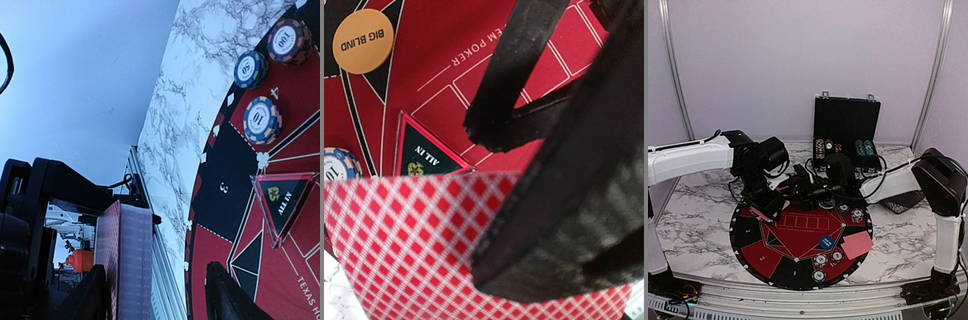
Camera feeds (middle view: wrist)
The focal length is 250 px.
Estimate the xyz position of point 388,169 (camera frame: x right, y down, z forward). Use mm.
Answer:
(-73, 7, 179)

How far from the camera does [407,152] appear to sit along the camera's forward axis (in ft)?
0.562

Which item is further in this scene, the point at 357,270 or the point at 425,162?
the point at 425,162

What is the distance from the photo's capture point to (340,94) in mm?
161

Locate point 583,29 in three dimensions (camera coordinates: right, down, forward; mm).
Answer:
(74, -99, 158)

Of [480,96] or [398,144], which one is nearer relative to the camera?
[480,96]

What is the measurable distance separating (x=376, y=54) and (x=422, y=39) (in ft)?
0.110

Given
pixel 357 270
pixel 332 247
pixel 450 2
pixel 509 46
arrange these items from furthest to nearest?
pixel 332 247
pixel 450 2
pixel 509 46
pixel 357 270

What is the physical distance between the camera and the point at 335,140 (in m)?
0.170

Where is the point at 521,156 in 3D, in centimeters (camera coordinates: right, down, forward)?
(2.8, -0.2, 18.2)

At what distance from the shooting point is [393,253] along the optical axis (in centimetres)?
4.1

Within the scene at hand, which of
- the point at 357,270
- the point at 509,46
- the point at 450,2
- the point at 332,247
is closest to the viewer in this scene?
the point at 357,270

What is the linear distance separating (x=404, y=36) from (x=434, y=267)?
0.529ft

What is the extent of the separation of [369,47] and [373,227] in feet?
0.511

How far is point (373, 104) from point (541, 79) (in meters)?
0.122

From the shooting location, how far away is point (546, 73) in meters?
0.166

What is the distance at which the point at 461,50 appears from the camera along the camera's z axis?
15.9cm

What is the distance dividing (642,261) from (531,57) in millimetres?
58

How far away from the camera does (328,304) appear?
21.9 centimetres

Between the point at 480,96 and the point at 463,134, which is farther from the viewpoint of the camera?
the point at 463,134

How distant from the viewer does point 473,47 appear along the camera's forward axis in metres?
0.159

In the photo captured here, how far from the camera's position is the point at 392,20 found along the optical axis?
0.490 ft
